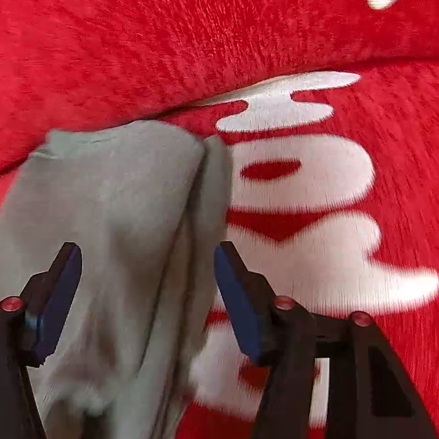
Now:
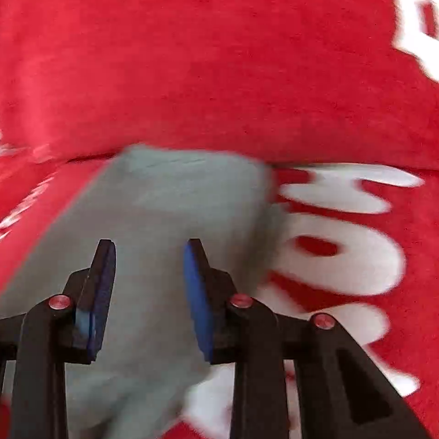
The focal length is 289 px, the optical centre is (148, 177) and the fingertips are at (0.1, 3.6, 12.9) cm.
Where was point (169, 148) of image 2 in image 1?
[82, 125]
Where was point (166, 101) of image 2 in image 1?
[64, 75]
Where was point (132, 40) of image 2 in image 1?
[15, 26]
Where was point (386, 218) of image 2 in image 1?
[336, 120]
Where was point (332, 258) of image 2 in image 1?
[290, 176]
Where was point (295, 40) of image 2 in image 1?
out of view
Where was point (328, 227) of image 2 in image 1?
[275, 147]
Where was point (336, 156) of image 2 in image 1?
[259, 72]
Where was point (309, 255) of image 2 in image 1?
[264, 181]
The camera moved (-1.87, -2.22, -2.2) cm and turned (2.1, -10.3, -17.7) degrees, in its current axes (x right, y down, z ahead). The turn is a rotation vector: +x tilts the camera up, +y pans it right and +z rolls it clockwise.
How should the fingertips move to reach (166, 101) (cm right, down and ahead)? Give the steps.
Match in image 1: (64, 75)
Lens distortion: too large to triangulate
Depth by eye ~ 28.2 cm
Right of the camera ~ 1.8 cm
Down from the camera ~ -7.7 cm
From the fingertips = (right, down, depth) - fingertips = (1.8, -7.7, 28.2) - (0.1, 3.6, 12.9) = (1.7, -11.3, 15.3) cm
Between the fingers? no
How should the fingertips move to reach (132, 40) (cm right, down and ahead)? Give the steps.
Match in image 1: (15, 26)
Lens distortion: too large to triangulate
Depth by eye ~ 25.7 cm
Right of the camera ~ -1.6 cm
Down from the camera ~ -13.3 cm
From the fingertips = (right, down, depth) - fingertips = (-1.6, -13.3, 25.7) - (0.1, 3.6, 12.9) = (-1.7, -16.9, 12.8) cm
Between the fingers? no
